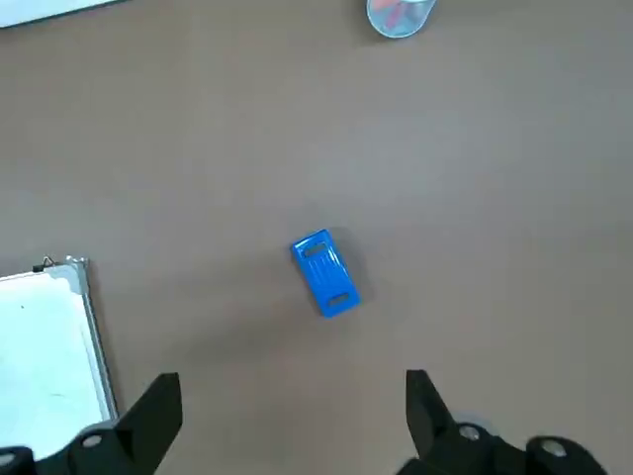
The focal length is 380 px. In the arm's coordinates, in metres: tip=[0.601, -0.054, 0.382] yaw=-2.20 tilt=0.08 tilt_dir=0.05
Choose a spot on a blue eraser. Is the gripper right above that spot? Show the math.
Blue eraser: at (325, 274)
Going straight down, the gripper lands at: (324, 266)
Error right in the picture ≈ 0.001 m
Error up in the picture ≈ -0.010 m
Picture right, in the arm's axes = (cos(yaw), sin(yaw)) = (cos(-2.20), sin(-2.20)) = (-0.589, -0.808)
Picture up, in the arm's axes = (-sin(yaw), cos(yaw)) = (0.808, -0.589)
Move = error right × picture right + error up × picture up = 0.001 × (-0.589, -0.808) + (-0.010) × (0.808, -0.589) = (-0.009, 0.005) m
New position = tip + move = (0.601, -0.054) + (-0.009, 0.005) = (0.592, -0.049) m
Distance to move = √((-0.009)² + 0.005²) = 0.010 m
Lined up (within 0.02 m)? 0.010 < 0.02, so yes
